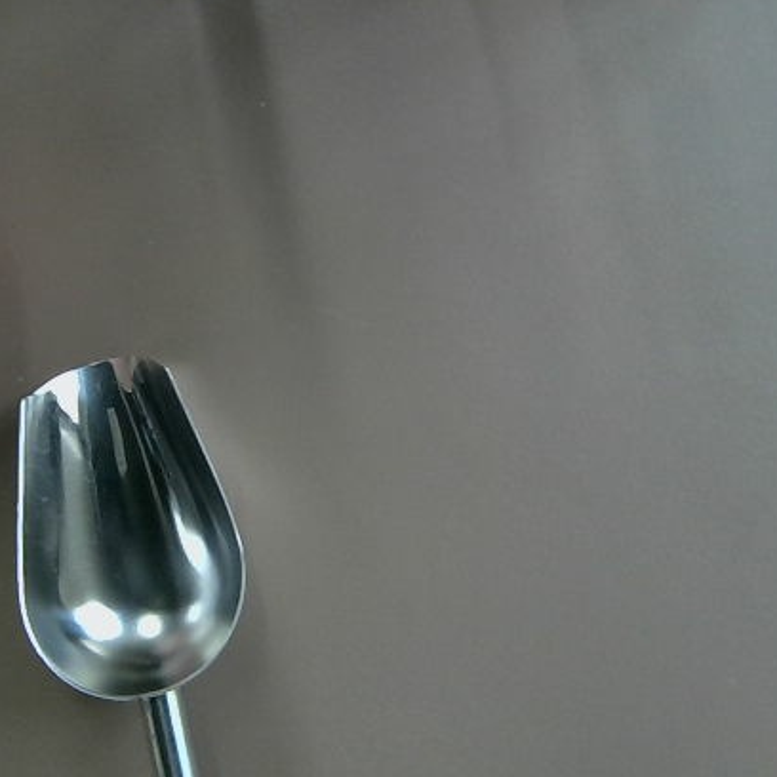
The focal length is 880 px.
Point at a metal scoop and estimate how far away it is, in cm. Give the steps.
Pixel: (130, 553)
Edges: (19, 597), (240, 597)
Size in pixels = 240 - 19 = 221 px
True size ≈ 9.5 cm
Distance = focal length × true size / size in pixels = 880 × 9.5 / 221 = 37.8 cm
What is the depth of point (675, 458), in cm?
39.8
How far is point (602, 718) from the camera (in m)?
0.396
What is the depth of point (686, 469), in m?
0.398
